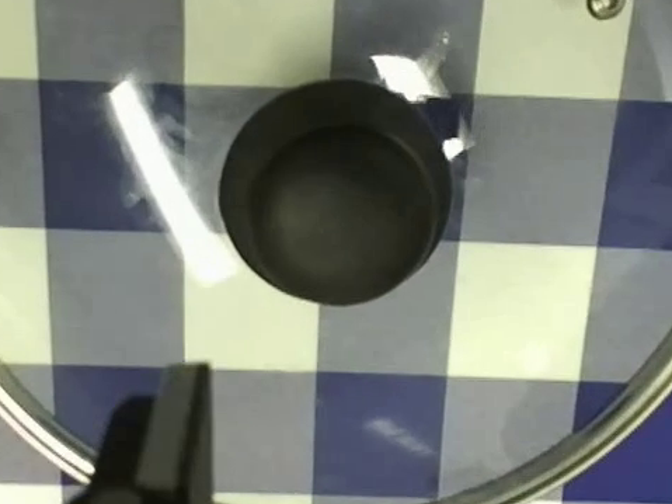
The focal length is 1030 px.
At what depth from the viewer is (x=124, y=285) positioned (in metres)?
0.30

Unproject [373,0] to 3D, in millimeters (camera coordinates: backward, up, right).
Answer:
(-280, 67, 10)

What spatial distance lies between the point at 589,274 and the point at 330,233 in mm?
106

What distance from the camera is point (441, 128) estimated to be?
29.1cm

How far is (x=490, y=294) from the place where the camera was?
1.010 ft

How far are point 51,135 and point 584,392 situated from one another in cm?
17.7

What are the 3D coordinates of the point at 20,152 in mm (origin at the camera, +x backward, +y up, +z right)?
(-290, 28, -90)

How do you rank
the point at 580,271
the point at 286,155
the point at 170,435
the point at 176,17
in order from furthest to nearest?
1. the point at 580,271
2. the point at 176,17
3. the point at 286,155
4. the point at 170,435

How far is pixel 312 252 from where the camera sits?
0.24m

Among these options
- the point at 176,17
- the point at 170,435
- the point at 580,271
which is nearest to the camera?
the point at 170,435

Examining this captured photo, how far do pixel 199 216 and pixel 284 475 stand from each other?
0.292 ft

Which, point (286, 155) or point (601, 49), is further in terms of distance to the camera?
point (601, 49)

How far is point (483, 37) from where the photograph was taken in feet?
0.93

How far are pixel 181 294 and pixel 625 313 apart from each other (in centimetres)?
13.3

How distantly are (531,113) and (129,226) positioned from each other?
4.67 inches

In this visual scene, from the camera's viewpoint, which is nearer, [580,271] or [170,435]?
[170,435]

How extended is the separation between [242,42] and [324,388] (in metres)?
0.11

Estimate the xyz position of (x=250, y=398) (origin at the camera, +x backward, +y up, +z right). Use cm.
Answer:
(-31.6, -4.5, -2.7)

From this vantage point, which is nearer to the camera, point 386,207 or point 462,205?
point 386,207

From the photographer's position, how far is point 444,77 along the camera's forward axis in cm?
28.7

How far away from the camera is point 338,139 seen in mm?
236

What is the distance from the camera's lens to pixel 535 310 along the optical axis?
1.017 ft

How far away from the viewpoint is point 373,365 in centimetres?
31.4
